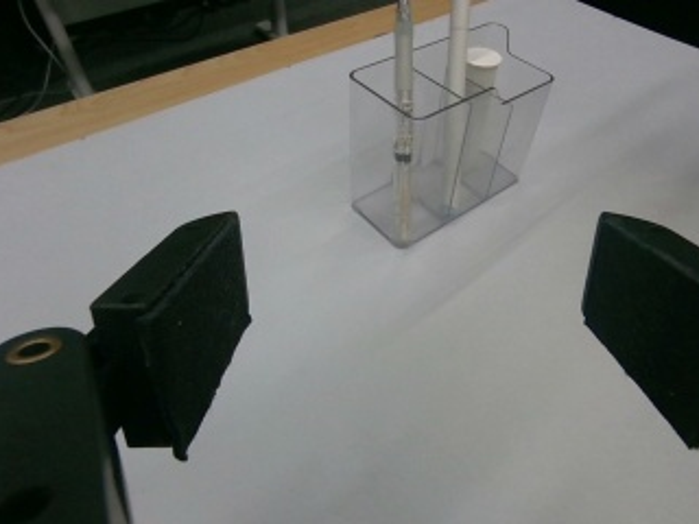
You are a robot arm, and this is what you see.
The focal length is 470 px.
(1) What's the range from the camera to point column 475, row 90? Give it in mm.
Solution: About 315 millimeters.
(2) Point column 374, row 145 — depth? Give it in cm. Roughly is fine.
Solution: About 29 centimeters.
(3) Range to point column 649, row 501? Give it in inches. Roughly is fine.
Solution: About 8 inches.
